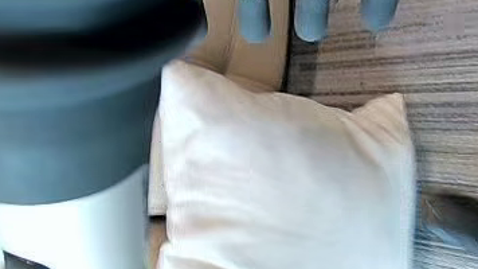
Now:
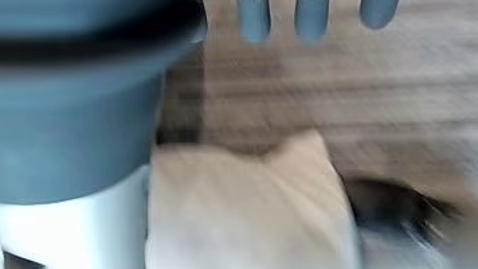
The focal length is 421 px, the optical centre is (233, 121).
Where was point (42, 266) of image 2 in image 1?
on the gripper
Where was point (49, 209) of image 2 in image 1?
on the gripper
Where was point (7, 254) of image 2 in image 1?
on the gripper
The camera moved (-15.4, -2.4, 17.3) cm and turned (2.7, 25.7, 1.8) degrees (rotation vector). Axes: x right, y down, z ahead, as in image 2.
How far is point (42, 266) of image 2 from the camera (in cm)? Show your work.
In image 1: it moves with the camera, so can't triangulate
Depth by eye ≈ 7.0 cm
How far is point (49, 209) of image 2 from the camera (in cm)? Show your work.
In image 1: it moves with the camera, so can't triangulate
Depth by eye ≈ 6.2 cm
